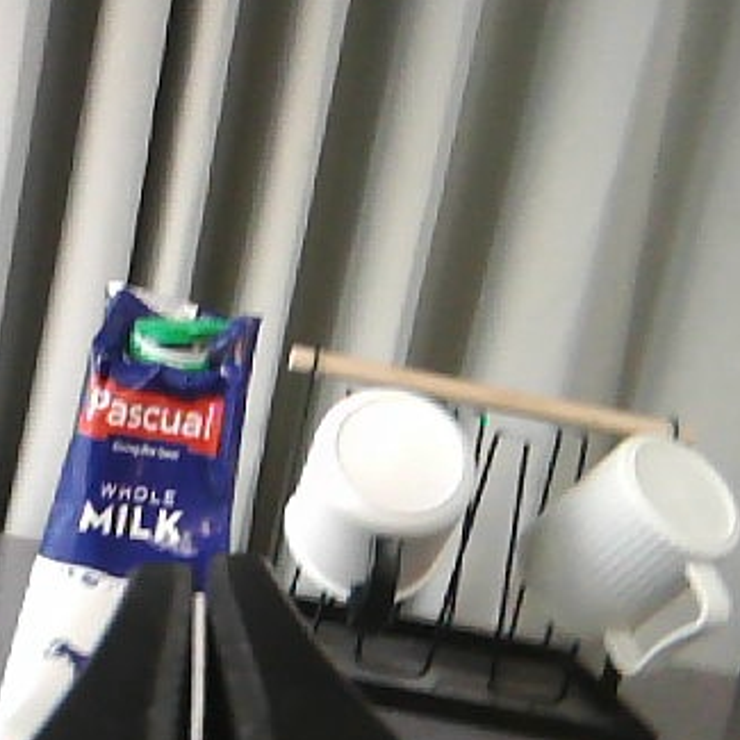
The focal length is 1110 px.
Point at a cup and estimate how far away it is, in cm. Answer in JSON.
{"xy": [629, 545], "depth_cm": 60.0}
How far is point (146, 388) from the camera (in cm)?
38.9
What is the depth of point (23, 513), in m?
0.803
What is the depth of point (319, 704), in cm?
8.4
